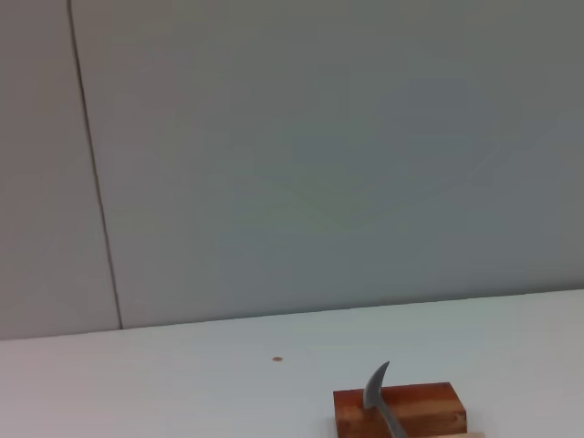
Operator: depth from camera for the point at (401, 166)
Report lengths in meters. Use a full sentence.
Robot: The point at (401, 166) is at a depth of 0.438 metres.
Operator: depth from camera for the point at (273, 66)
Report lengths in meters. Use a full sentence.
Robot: The point at (273, 66) is at a depth of 0.418 metres.
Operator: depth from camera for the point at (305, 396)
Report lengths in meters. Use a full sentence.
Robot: The point at (305, 396) is at a depth of 0.326 metres.
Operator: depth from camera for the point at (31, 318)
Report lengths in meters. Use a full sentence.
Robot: The point at (31, 318) is at a depth of 0.466 metres.
